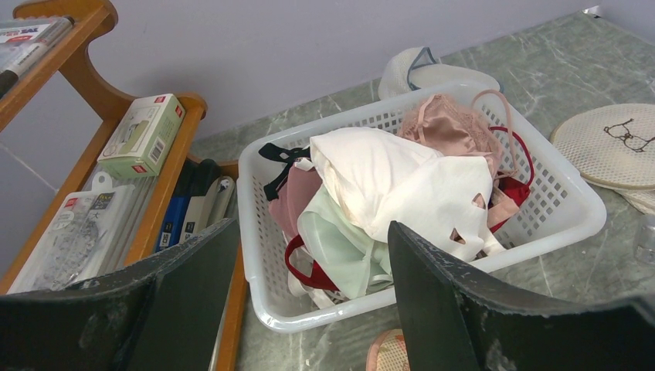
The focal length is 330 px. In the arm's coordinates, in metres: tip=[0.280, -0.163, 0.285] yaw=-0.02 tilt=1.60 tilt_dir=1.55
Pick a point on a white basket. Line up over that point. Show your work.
White basket: at (562, 214)
Where the gripper would land: (363, 369)
Gap right in the picture ≈ 0.221 m
Gap up in the picture ≈ 0.119 m
Picture right, in the arm's axes = (cos(yaw), sin(yaw)) = (cos(-0.02), sin(-0.02)) = (1.000, -0.020)
Picture up, in the arm's axes = (-sin(yaw), cos(yaw)) = (0.020, 1.000)
Move = gap right × picture right + gap up × picture up = 0.221 × (1.000, -0.020) + 0.119 × (0.020, 1.000) = (0.223, 0.115) m
Target = tip + move = (0.280, -0.163) + (0.223, 0.115) = (0.503, -0.048) m
Distance to move = √(0.223² + 0.115²) = 0.251 m
Already lined up (within 0.02 m)? 0.251 ≥ 0.02, so no
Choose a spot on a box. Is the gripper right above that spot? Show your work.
Box: at (135, 152)
Where the gripper would land: (363, 369)
Gap right in the picture ≈ -0.219 m
Gap up in the picture ≈ 0.175 m
Picture right, in the arm's axes = (cos(yaw), sin(yaw)) = (cos(-0.02), sin(-0.02)) = (1.000, -0.020)
Picture up, in the arm's axes = (-sin(yaw), cos(yaw)) = (0.020, 1.000)
Move = gap right × picture right + gap up × picture up = -0.219 × (1.000, -0.020) + 0.175 × (0.020, 1.000) = (-0.215, 0.179) m
Target = tip + move = (0.280, -0.163) + (-0.215, 0.179) = (0.065, 0.016) m
Distance to move = √((-0.215)² + 0.179²) = 0.280 m
Lined up (within 0.02 m)? 0.280 ≥ 0.02, so no
